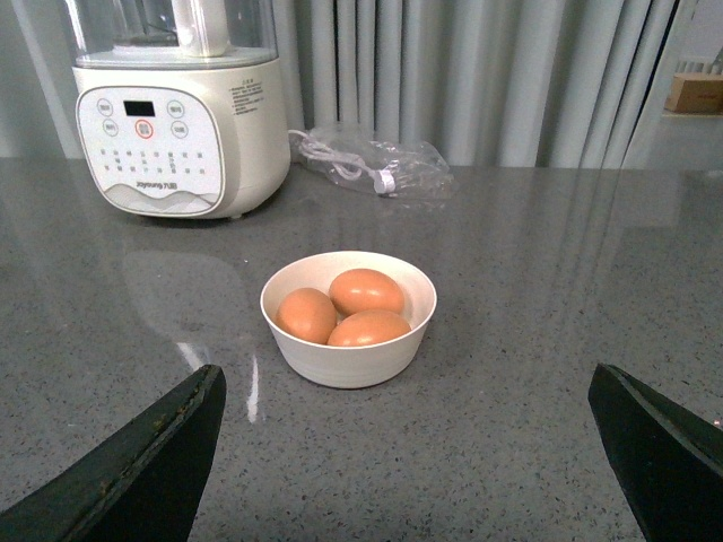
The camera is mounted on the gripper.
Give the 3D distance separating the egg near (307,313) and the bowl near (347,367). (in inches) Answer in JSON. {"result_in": 1.9}
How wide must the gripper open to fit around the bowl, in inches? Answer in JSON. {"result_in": 4.3}
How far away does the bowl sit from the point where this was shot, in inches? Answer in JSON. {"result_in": 10.8}
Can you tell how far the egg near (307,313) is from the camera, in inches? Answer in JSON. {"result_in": 11.8}
